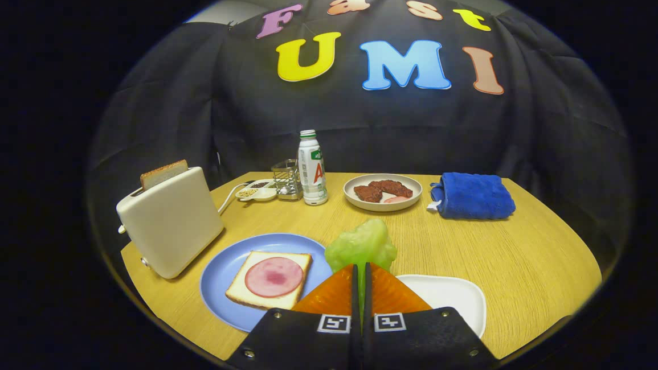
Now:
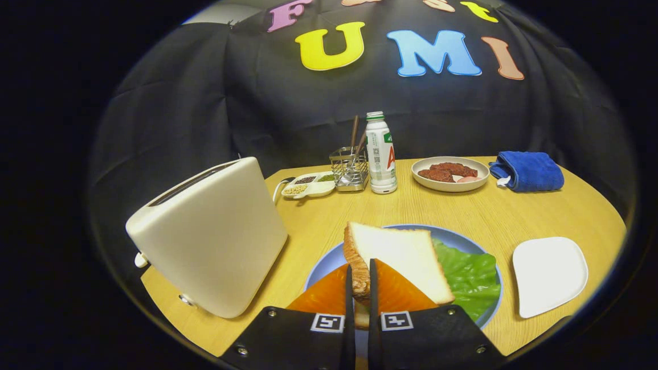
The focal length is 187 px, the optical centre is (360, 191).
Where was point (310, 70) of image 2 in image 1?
[283, 80]
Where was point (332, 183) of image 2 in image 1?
[274, 191]
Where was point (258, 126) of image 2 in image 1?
[235, 129]
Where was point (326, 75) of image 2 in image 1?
[296, 86]
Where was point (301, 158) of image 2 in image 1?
[266, 163]
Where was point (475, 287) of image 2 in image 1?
hidden
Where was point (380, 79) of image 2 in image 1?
[345, 92]
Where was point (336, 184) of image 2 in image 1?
[277, 192]
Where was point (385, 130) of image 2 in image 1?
[314, 147]
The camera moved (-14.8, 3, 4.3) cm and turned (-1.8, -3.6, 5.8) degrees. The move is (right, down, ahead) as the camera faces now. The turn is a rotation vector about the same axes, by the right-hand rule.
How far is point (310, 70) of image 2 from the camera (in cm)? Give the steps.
Same point in image 1: (283, 80)
Lens distortion: too large to triangulate
Depth by eye: about 60.4 cm
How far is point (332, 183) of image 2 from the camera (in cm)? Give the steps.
Same point in image 1: (274, 191)
Lens distortion: too large to triangulate
Depth by eye: about 49.9 cm
